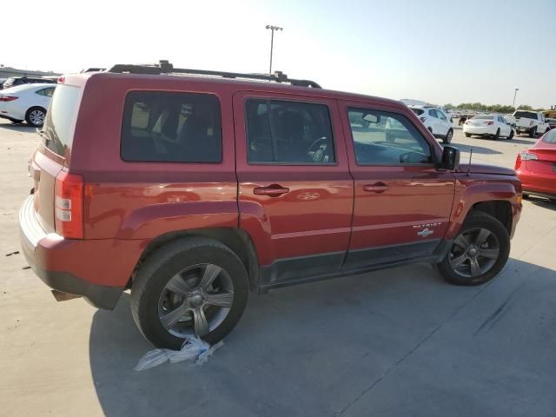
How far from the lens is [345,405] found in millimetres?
2604

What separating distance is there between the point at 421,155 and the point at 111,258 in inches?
110

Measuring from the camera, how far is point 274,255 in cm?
323

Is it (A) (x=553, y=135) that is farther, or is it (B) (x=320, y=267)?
(A) (x=553, y=135)

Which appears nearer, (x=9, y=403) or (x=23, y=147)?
(x=9, y=403)

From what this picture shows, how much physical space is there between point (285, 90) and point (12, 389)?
8.68 feet

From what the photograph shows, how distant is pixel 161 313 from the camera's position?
292 centimetres

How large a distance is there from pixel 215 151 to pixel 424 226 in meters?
2.15

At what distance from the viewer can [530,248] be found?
5.84 m

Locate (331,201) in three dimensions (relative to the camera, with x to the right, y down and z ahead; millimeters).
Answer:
(417, -58, 3330)

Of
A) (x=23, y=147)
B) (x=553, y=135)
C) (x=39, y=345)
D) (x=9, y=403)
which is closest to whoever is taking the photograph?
(x=9, y=403)

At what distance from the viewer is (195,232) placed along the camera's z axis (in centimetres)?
293

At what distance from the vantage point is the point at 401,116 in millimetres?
3840

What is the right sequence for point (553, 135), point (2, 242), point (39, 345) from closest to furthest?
point (39, 345) < point (2, 242) < point (553, 135)

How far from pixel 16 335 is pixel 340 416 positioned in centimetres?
235

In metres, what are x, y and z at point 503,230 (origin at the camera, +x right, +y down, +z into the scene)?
(2.35, 0.23, 4.44)

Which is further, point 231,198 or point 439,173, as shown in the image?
point 439,173

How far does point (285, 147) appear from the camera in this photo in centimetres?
321

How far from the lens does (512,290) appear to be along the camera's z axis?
174 inches

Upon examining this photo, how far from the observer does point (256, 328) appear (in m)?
3.42

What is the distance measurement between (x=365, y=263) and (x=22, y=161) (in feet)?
26.5

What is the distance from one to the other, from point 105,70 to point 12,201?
14.0 feet

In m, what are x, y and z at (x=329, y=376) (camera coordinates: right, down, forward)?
(0.35, 1.13, 2.86)
